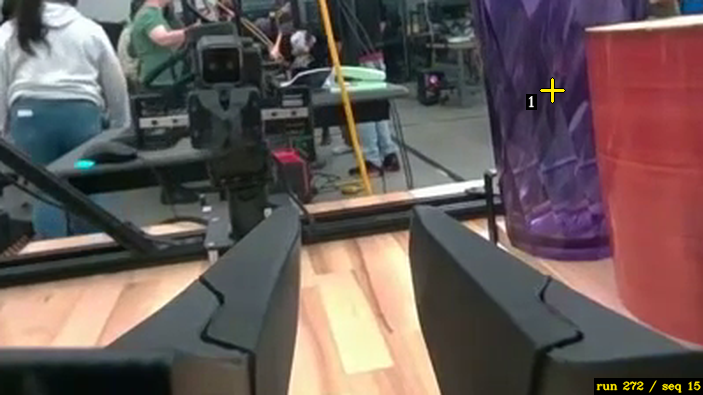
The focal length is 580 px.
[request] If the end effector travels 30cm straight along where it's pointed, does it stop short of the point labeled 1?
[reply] No
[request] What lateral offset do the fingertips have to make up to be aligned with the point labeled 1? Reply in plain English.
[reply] Looks like 11.0cm right.
